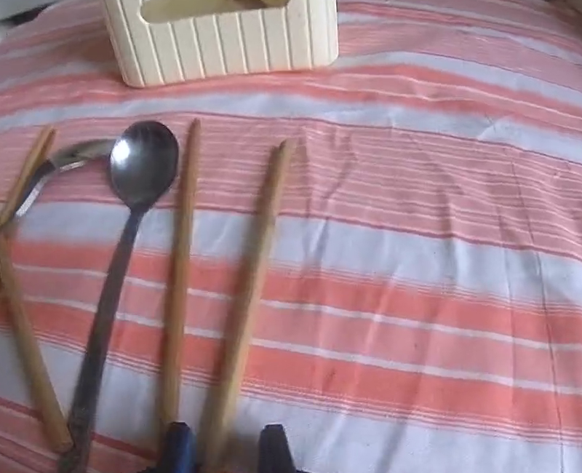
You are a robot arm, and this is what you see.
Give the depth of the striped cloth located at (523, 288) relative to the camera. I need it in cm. roughly 15.9 cm
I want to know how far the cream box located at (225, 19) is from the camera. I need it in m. roughly 0.270 m
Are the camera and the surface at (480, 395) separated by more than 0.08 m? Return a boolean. true
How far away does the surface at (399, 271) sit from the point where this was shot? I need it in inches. roughly 6.6 in
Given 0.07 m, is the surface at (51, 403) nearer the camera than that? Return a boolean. false
